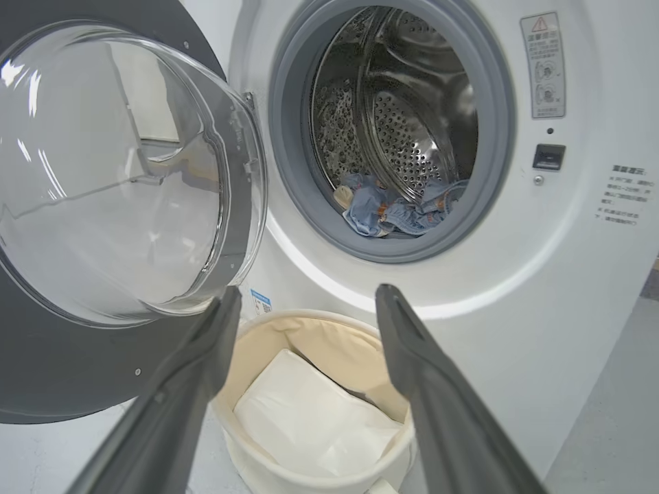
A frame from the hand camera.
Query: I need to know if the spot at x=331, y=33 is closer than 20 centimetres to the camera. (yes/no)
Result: no
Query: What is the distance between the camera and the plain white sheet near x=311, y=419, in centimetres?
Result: 54.0 centimetres.
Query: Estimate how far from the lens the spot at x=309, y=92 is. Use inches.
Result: Looks like 20.6 inches.
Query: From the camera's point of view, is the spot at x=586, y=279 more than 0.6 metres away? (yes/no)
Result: no
